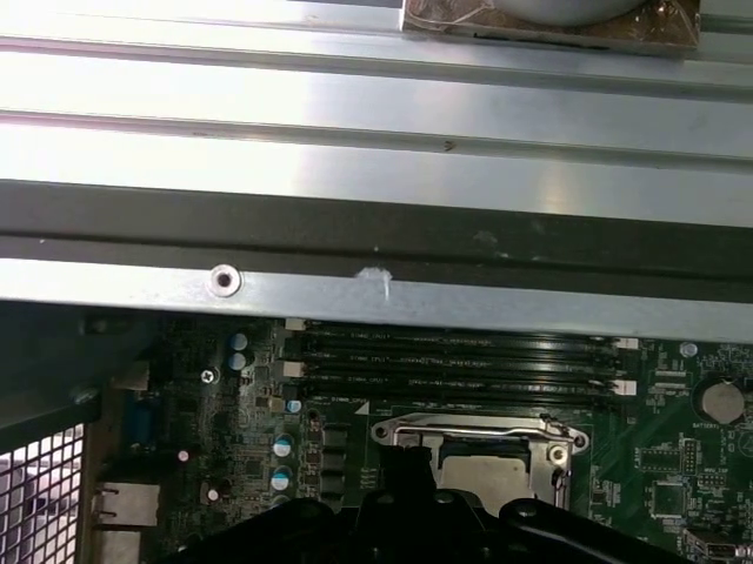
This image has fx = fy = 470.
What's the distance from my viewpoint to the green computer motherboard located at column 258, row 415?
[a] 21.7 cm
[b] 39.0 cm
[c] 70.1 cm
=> a
